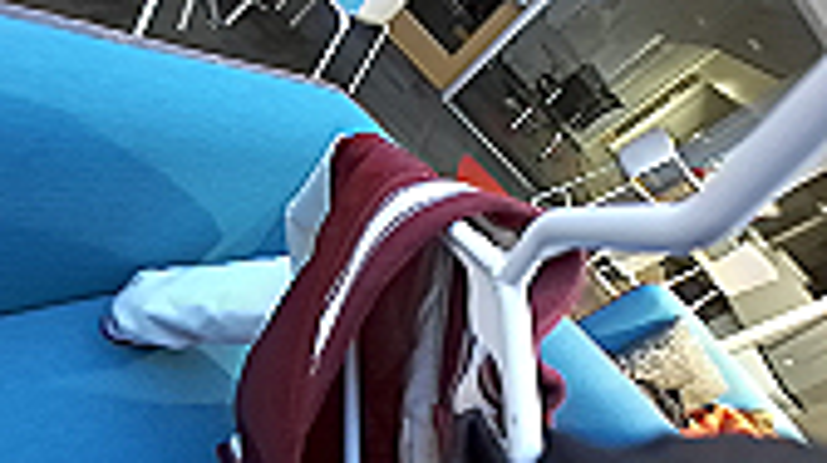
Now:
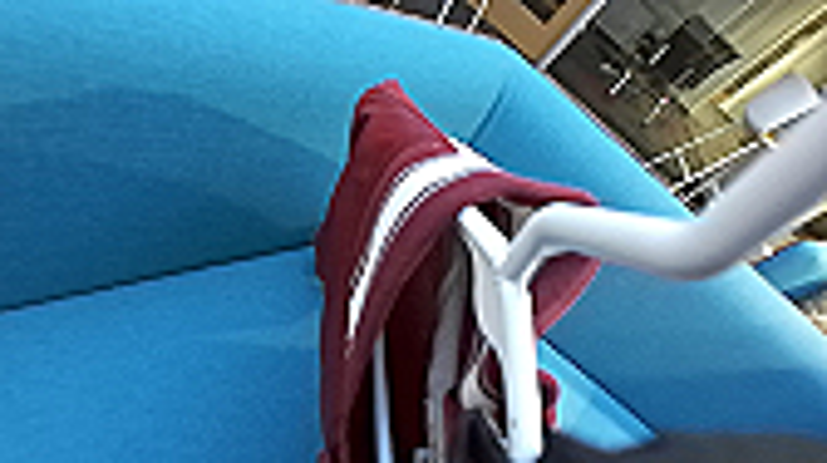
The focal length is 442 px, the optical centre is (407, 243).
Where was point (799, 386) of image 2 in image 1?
[612, 436]
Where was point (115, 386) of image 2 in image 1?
out of view
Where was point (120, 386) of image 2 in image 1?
out of view
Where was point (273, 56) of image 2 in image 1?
out of view
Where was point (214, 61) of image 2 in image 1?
out of view
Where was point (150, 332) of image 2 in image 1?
out of view
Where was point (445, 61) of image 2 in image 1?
[254, 107]
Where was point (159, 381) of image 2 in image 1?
out of view
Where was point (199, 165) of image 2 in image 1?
out of view
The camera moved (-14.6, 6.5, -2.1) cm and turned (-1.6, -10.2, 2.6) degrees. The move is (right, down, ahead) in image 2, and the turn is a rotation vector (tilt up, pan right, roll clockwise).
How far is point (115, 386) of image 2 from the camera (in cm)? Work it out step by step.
In image 1: out of view, so can't triangulate
Depth by eye ≈ 46.2 cm
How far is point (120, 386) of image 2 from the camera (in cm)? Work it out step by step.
In image 1: out of view, so can't triangulate
Depth by eye ≈ 46.4 cm
